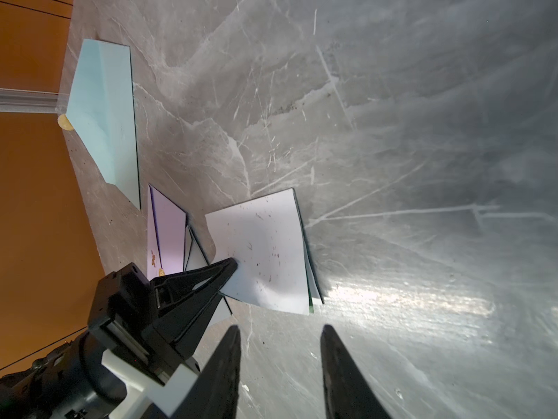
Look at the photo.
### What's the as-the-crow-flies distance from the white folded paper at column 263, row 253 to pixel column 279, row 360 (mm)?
102 mm.

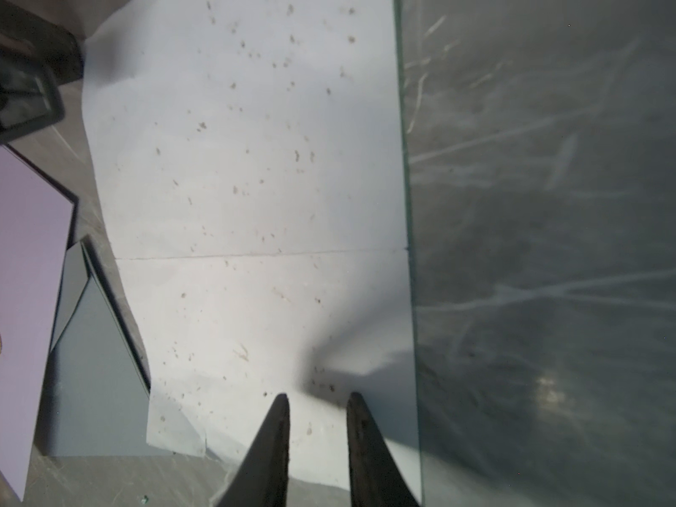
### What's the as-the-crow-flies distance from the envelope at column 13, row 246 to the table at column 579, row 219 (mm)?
255 mm.

